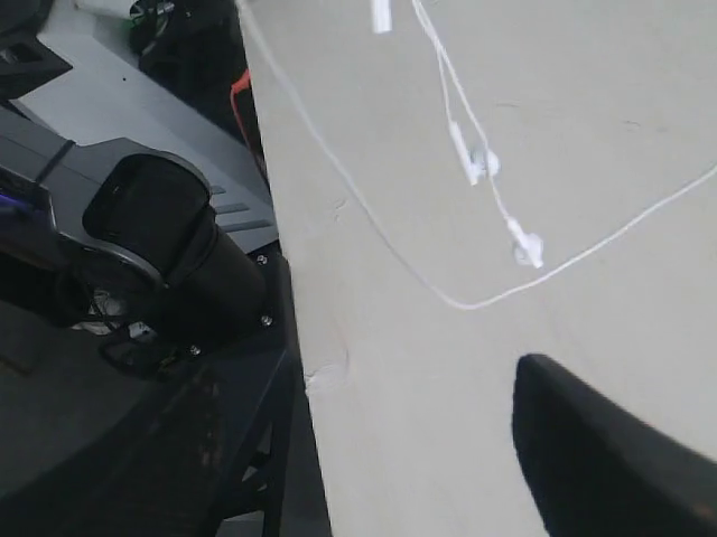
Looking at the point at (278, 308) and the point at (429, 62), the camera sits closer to the point at (278, 308).
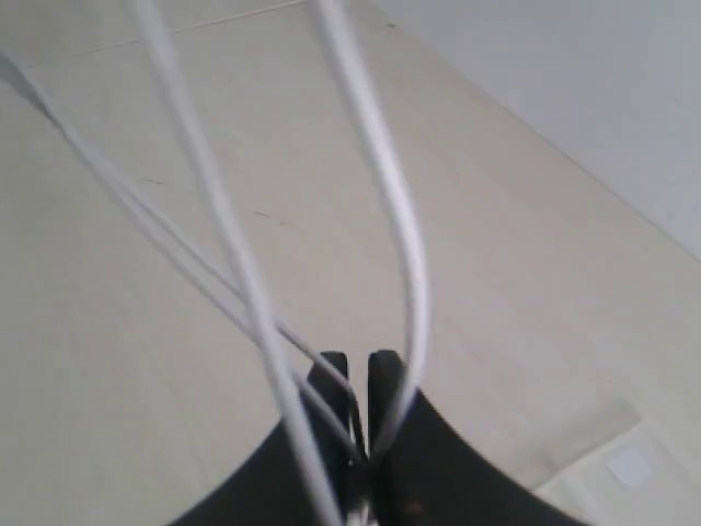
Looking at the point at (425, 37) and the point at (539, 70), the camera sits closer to the point at (539, 70).
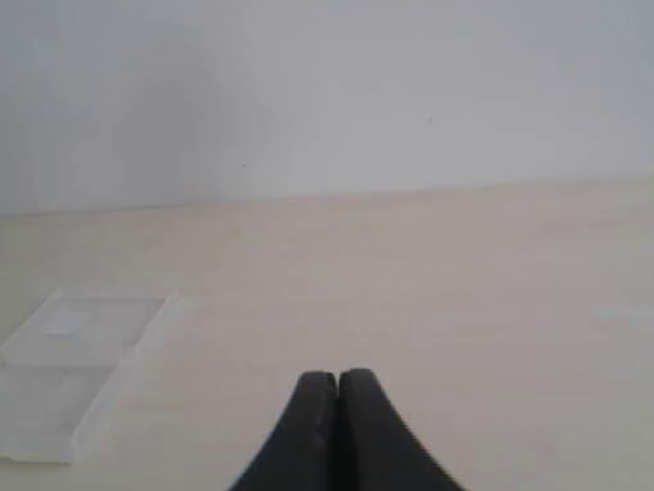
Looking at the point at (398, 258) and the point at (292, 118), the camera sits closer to the point at (398, 258).
